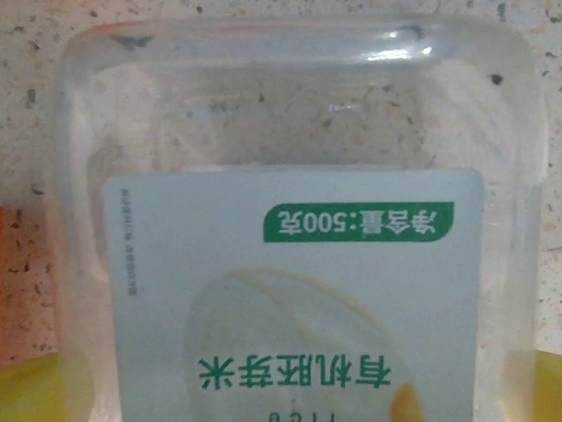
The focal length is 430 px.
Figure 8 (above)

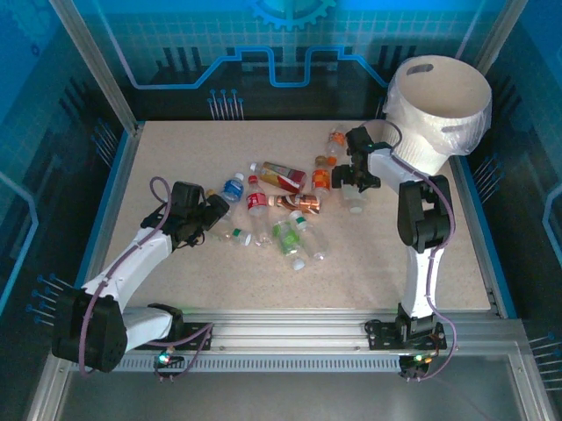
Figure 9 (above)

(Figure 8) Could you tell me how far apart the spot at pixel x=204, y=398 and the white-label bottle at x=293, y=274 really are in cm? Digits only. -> 2.6
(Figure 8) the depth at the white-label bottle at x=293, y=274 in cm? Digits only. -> 6.9
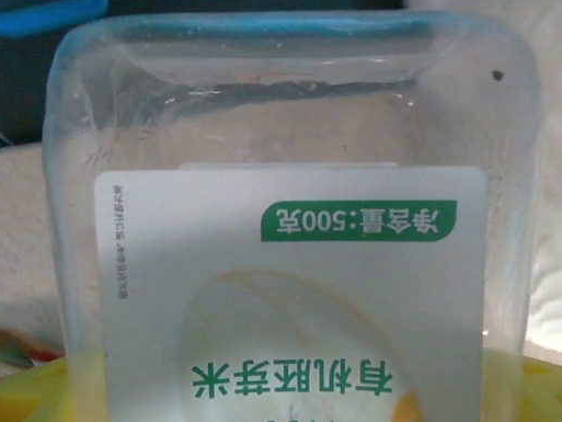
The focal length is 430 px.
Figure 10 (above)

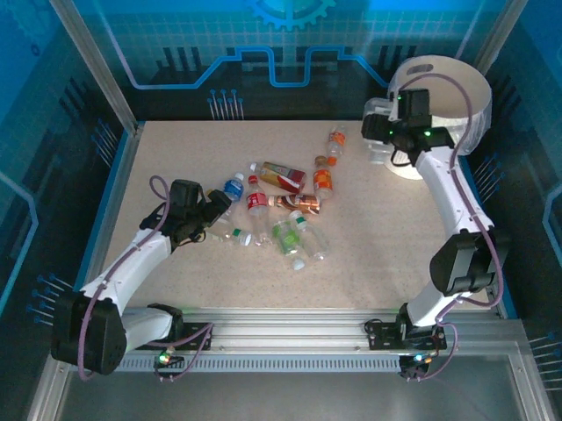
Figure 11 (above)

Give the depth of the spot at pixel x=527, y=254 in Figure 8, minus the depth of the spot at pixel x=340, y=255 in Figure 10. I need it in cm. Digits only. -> 5.6
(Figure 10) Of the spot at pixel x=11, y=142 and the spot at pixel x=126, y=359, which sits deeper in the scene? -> spot at pixel x=11, y=142
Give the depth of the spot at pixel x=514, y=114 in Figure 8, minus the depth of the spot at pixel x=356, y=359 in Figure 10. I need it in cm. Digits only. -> 5.0
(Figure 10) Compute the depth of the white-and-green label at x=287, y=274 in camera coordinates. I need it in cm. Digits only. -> 6.6
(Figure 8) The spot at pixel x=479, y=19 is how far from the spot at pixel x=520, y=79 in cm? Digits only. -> 2.0
